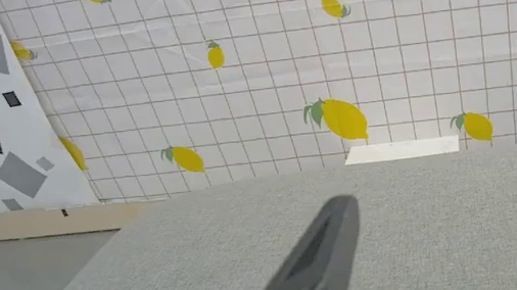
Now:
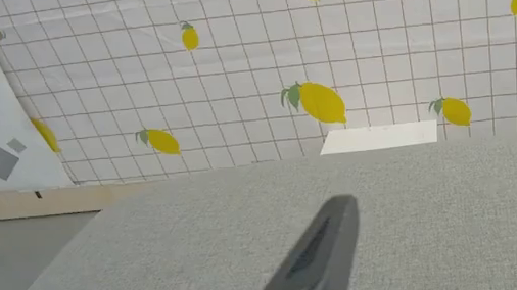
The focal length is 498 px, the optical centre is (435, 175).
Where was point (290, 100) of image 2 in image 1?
[313, 117]
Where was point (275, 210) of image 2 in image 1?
[304, 217]
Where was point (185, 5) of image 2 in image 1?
[212, 24]
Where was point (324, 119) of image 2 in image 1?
[346, 136]
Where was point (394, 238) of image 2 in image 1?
[427, 242]
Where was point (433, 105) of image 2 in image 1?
[455, 120]
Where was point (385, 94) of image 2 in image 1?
[407, 110]
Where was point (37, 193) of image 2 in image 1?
[63, 211]
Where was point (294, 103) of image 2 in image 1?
[317, 120]
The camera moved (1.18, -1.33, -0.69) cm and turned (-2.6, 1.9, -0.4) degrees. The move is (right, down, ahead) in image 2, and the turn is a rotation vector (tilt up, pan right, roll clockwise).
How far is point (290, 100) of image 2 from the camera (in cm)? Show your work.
Same point in image 1: (313, 117)
Lens distortion: small
With the camera's turn undone = (313, 117) rotated by (2.6, -1.9, 0.4) degrees = (295, 92)
Parallax in y = 92 - 100 = -8 px, too small to triangulate
Depth by eye ~ 98.2 cm
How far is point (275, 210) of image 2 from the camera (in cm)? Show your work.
Same point in image 1: (304, 217)
Lens distortion: small
With the camera's turn undone = (304, 217) rotated by (2.6, -1.9, 0.4) degrees = (286, 194)
Parallax in y = 194 - 210 = -16 px
Pixels from centre = 194 - 175 = 19 px
Depth = (focal length * move down - pixels from centre * move ahead) / parallax = (498 * (-1.33) - 19 * (-0.69)) / (-16) = (-662.34 - (-13.11)) / (-16) = -649.23 / (-16) = 40.6 cm
